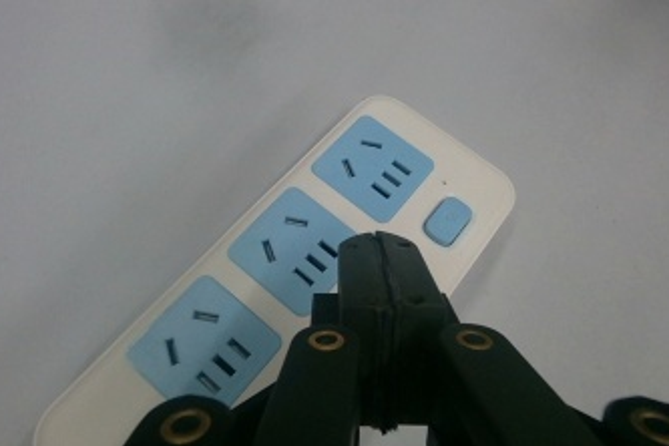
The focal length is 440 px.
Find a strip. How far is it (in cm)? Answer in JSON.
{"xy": [219, 270], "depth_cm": 14.0}
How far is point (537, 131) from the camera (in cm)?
20.8
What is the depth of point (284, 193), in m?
0.15
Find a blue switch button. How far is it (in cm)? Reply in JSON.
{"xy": [447, 217], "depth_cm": 15.2}
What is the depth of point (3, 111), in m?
0.19
